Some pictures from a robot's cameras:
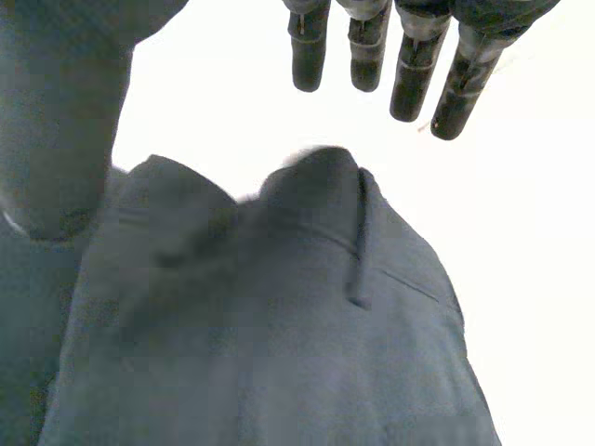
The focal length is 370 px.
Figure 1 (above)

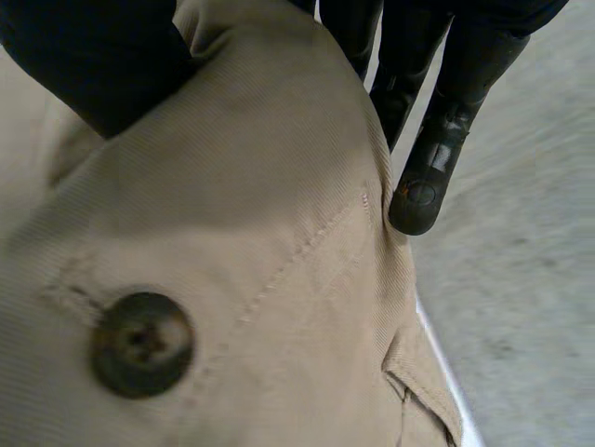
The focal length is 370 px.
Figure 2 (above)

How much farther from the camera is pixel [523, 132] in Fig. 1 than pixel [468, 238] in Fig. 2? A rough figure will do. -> 21 cm
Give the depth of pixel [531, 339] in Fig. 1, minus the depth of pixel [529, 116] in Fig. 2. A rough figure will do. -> 12 cm
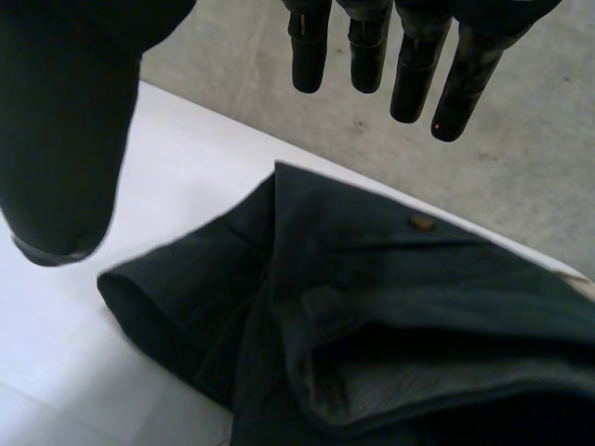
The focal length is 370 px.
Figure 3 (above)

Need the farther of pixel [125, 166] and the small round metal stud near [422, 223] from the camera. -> pixel [125, 166]
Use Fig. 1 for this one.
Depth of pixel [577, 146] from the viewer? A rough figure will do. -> around 62 cm
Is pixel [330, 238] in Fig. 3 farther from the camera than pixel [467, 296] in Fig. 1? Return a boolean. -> false
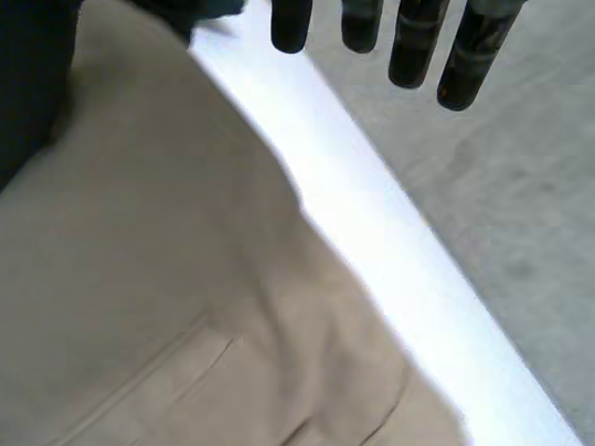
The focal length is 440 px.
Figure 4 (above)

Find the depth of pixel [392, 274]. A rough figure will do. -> around 51 cm
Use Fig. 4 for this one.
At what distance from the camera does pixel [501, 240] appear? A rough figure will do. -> around 65 cm
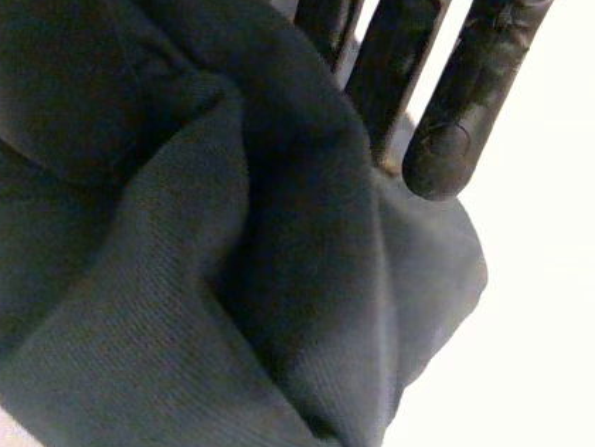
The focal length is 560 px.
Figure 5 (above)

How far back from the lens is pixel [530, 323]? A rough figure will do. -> around 42 cm
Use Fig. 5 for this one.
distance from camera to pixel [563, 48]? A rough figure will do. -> around 57 cm
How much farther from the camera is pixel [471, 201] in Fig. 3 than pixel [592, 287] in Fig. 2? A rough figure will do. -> 20 cm
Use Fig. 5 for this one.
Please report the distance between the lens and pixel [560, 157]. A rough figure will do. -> around 58 cm
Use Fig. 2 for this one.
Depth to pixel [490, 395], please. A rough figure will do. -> around 46 cm
